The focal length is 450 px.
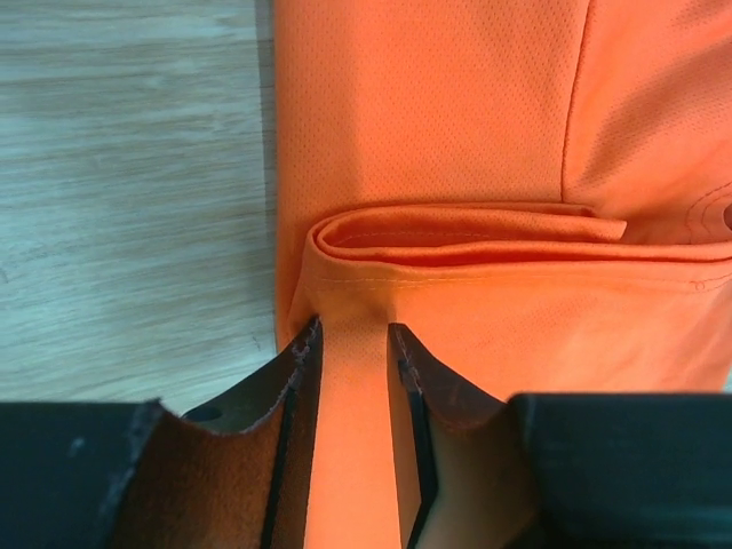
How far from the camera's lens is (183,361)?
143 millimetres

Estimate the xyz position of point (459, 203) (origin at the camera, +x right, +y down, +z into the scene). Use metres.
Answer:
(0.031, -0.025, 0.151)

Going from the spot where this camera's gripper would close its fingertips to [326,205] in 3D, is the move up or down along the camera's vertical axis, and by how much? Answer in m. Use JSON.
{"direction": "up", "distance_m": 0.040}

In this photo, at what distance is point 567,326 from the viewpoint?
0.615ft

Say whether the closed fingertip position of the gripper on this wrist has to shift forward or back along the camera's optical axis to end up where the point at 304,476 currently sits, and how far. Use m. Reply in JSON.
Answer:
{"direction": "back", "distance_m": 0.048}

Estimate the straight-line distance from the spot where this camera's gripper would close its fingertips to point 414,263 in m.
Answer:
0.030

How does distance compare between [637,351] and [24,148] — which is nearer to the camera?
[24,148]

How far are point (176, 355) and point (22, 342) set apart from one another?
0.132 ft

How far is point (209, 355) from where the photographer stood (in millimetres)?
145

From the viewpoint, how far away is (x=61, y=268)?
4.66 inches

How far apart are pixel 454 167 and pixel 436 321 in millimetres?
56

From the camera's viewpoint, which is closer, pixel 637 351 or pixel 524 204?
pixel 524 204

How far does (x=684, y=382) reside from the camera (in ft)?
0.776

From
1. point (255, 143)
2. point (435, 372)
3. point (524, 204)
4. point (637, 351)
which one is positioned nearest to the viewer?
point (435, 372)

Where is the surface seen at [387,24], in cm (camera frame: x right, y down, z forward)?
(0.5, -6.7, 11.9)

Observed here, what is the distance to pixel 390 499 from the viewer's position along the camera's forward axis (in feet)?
0.652

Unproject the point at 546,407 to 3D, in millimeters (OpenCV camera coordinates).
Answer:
(14, 10, 34)

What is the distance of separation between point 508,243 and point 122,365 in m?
0.132

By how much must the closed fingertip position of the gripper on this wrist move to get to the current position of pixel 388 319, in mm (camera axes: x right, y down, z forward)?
(11, -3, 8)

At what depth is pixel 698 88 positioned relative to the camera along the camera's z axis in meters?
0.159

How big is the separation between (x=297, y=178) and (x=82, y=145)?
0.054 metres

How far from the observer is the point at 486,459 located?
1.82 inches

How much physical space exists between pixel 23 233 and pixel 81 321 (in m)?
0.028

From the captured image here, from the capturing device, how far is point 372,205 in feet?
0.459

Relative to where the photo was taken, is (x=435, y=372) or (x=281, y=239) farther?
(x=281, y=239)

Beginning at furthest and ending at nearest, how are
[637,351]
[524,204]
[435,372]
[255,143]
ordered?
1. [637,351]
2. [524,204]
3. [255,143]
4. [435,372]

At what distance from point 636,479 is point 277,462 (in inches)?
1.95
